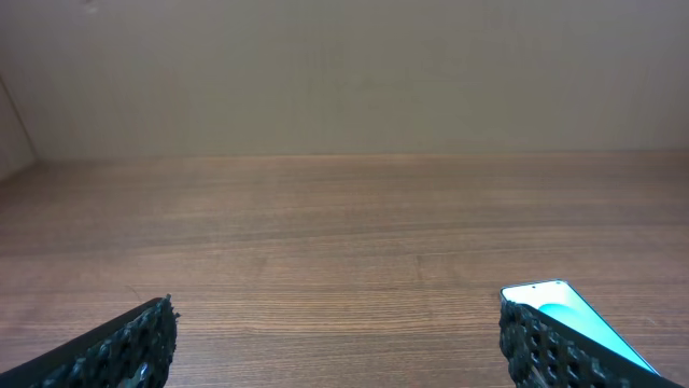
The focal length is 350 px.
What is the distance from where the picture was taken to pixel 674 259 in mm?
373

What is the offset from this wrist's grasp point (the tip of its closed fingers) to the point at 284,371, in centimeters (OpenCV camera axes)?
(-4.5, 10.1, 17.1)

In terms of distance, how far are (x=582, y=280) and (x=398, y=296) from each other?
0.616ft

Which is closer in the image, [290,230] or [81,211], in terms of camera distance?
[290,230]

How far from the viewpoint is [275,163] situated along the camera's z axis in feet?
1.982

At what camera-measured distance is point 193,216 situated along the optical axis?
18.20 inches

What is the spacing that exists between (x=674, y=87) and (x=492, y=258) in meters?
0.508

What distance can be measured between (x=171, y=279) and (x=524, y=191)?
1.555ft

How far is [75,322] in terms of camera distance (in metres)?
0.308

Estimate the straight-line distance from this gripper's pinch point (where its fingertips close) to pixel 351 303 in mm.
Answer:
240

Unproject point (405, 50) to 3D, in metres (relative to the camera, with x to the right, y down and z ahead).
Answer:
(0.094, -0.227, 0.545)

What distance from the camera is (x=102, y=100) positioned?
57.9 centimetres

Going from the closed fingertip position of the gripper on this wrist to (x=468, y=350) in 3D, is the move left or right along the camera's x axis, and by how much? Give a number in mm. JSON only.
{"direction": "right", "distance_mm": 101}

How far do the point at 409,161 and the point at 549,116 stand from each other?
0.255 metres

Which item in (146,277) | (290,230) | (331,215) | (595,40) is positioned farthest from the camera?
(595,40)

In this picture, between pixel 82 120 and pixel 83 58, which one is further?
pixel 82 120

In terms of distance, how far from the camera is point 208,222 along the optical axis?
1.464ft

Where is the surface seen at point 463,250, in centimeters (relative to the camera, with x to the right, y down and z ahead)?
(13.2, 6.2, 39.1)

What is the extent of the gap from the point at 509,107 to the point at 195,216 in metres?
0.527

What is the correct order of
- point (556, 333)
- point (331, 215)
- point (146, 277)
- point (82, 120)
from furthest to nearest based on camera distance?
1. point (82, 120)
2. point (331, 215)
3. point (146, 277)
4. point (556, 333)

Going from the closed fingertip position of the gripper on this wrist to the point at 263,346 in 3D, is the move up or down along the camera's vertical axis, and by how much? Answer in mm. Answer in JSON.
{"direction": "down", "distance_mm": 90}

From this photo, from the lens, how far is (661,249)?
386 mm

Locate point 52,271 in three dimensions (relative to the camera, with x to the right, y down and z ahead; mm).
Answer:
(-313, 81, 369)

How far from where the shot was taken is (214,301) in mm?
329

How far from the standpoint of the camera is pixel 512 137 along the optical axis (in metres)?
0.619

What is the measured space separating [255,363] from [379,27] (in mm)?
479
